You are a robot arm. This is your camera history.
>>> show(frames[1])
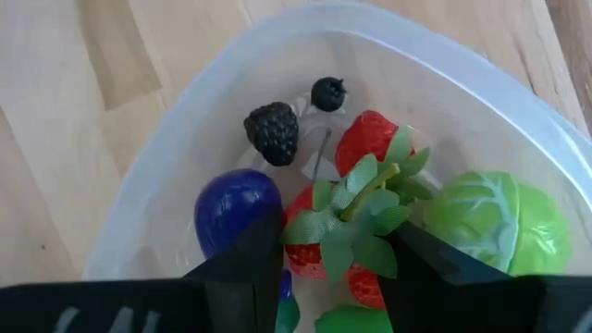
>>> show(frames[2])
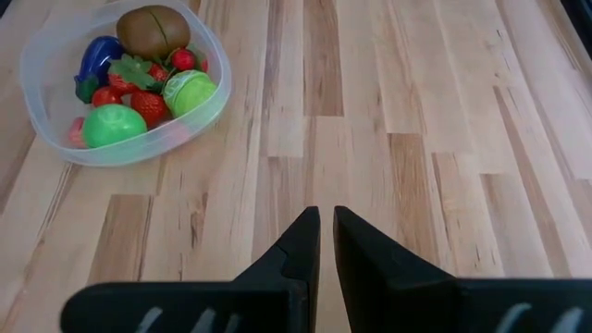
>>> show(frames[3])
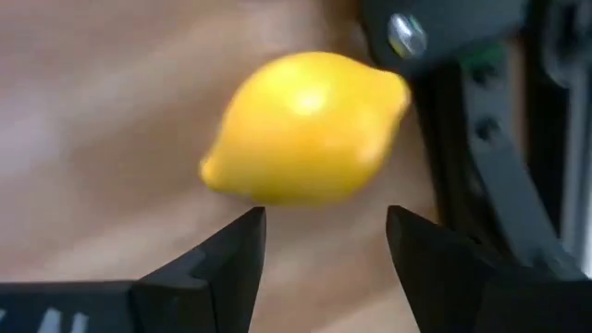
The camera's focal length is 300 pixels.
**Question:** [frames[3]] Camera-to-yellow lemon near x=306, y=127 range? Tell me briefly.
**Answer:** Maybe 82 millimeters.

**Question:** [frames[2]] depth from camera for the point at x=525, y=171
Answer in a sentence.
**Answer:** Its depth is about 304 millimeters.

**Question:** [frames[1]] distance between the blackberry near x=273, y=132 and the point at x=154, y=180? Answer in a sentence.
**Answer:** The distance is about 71 millimeters.

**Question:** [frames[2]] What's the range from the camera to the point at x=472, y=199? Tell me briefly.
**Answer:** Approximately 288 millimeters.

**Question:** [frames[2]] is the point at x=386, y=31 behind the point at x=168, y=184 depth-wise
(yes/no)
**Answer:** yes

